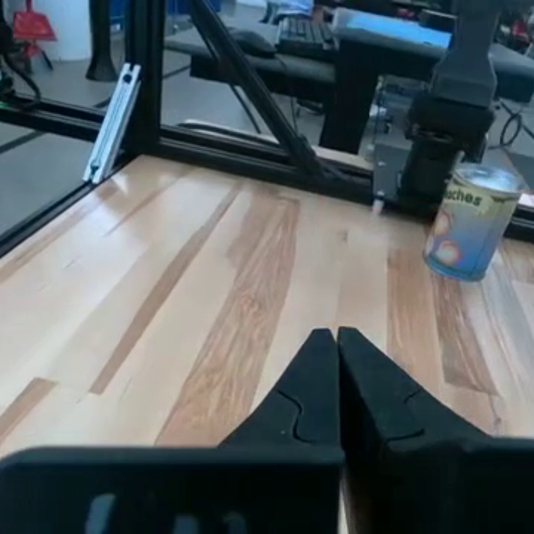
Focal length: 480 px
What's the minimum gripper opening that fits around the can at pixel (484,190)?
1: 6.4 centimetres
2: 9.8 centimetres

1

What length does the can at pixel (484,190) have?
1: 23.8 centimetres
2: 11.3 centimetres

2

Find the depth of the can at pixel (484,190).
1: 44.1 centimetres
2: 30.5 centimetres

1

